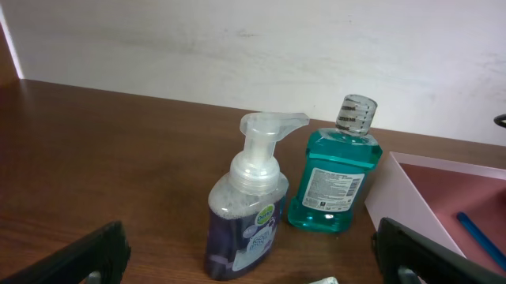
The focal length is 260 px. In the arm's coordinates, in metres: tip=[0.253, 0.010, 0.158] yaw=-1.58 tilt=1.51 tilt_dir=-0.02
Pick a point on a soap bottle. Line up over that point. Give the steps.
Soap bottle: pixel (248, 192)
Going straight down, the gripper lands: below the picture
Offset right in the picture ≈ 0.005 m
Offset up in the picture ≈ 0.092 m
Picture right, in the arm's axes = (cos(yaw), sin(yaw)) = (cos(-1.58), sin(-1.58)) = (-0.009, -1.000)
Picture up, in the arm's axes = (-sin(yaw), cos(yaw)) = (1.000, -0.009)
Move = offset right × picture right + offset up × picture up = 0.005 × (-0.009, -1.000) + 0.092 × (1.000, -0.009) = (0.092, -0.006) m
Goal = tip + move = (0.253, 0.010) + (0.092, -0.006) = (0.345, 0.004) m
Distance to move = √(0.092² + (-0.006)²) = 0.092 m
Lined up to begin with (within 0.02 m)? 0.092 ≥ 0.02, so no
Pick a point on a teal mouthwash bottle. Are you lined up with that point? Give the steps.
Teal mouthwash bottle: pixel (343, 152)
Going straight down, the gripper lands: below the picture
Offset right in the picture ≈ 0.099 m
Offset up in the picture ≈ 0.152 m
Picture right, in the arm's axes = (cos(yaw), sin(yaw)) = (cos(-1.58), sin(-1.58)) = (-0.009, -1.000)
Picture up, in the arm's axes = (-sin(yaw), cos(yaw)) = (1.000, -0.009)
Move = offset right × picture right + offset up × picture up = 0.099 × (-0.009, -1.000) + 0.152 × (1.000, -0.009) = (0.151, -0.100) m
Goal = tip + move = (0.253, 0.010) + (0.151, -0.100) = (0.404, -0.090) m
Distance to move = √(0.151² + (-0.100)²) = 0.181 m
Lined up (within 0.02 m)? 0.181 ≥ 0.02, so no
